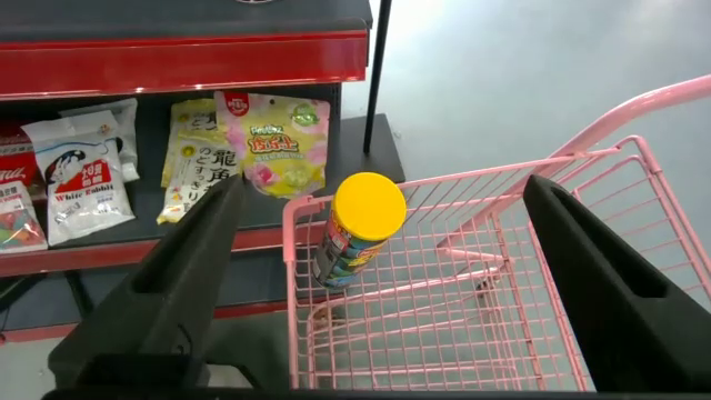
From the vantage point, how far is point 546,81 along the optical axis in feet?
5.030

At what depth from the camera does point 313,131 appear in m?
0.527

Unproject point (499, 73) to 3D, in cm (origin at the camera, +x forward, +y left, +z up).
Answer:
(153.7, -62.6, 55.0)

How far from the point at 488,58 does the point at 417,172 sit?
662mm

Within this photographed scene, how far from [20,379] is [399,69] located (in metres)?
1.557

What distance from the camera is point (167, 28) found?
25.6 cm

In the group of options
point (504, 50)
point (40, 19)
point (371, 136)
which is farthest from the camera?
point (504, 50)

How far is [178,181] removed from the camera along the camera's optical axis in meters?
0.633

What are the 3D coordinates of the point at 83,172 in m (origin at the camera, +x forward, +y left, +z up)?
(0.615, 0.453, 0.052)

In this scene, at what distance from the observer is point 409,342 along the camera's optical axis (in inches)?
39.77

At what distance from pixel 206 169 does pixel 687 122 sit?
5.974 feet

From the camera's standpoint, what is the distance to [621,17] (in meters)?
1.708

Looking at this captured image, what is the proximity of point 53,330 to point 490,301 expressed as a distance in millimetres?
1182

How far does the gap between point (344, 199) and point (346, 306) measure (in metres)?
0.721

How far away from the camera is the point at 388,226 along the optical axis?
1.077 feet

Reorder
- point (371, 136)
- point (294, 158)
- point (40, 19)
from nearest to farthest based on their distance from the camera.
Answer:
1. point (40, 19)
2. point (294, 158)
3. point (371, 136)

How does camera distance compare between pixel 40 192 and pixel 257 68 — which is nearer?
pixel 257 68

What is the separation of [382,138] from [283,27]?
1017mm

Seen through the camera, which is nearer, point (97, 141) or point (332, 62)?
point (332, 62)

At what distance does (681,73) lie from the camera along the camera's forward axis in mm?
1587

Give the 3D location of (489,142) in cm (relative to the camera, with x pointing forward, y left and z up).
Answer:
(140.7, -53.2, 23.4)

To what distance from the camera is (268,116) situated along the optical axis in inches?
20.70
